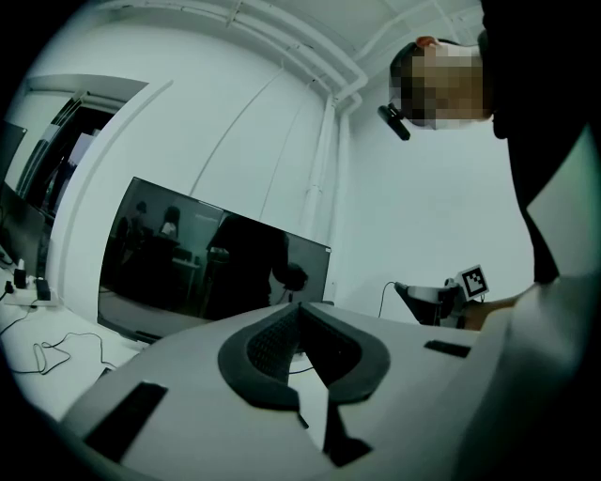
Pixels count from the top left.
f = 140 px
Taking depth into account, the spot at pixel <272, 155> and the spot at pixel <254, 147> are 4.0 inches apart.
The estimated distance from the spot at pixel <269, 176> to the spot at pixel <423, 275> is 36.7 inches.
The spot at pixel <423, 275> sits 22.5 inches from the camera.
